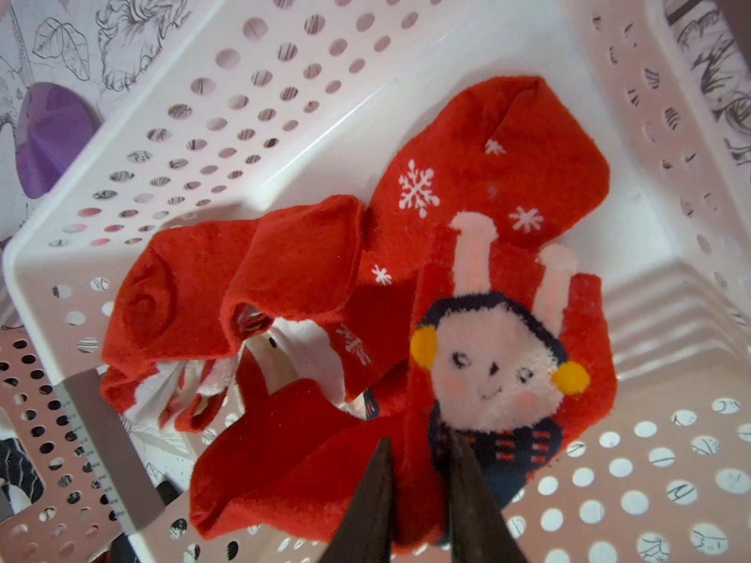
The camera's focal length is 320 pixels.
Which vertical line of a 3x3 composition grid lies farther from the red socks at column 489, row 160: right or left? -> left
If a hook dragged the red socks at column 489, row 160 horizontally until it reached the nearer side edge of the picture, would it move left or right? -> right
